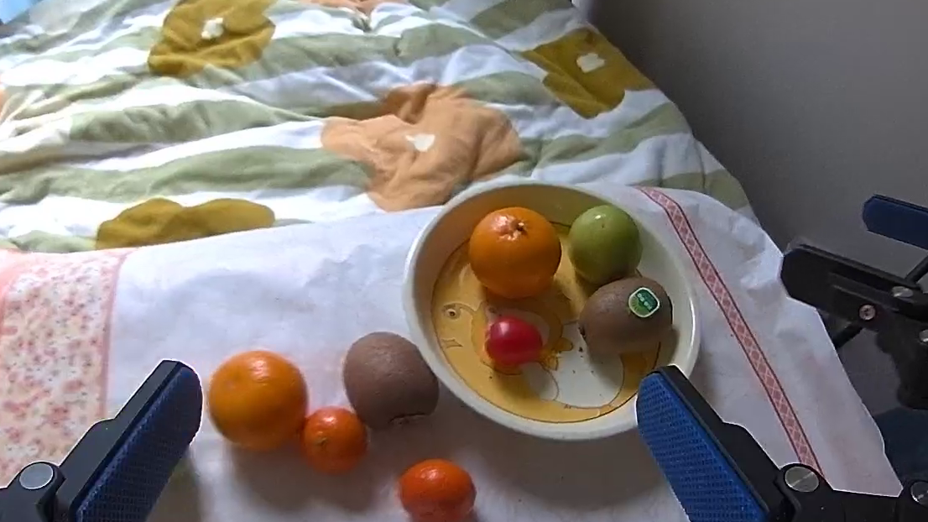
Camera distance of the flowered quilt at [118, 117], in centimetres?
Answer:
Close to 71.2 cm.
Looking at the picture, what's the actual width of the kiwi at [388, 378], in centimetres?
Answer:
4.7 cm or so.
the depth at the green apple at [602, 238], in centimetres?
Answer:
The green apple at [602, 238] sits about 32.7 cm away.
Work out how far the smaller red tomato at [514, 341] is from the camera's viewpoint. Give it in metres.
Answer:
I'd estimate 0.299 m.
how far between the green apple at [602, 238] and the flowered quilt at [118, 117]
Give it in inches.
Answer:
Looks like 29.0 in.
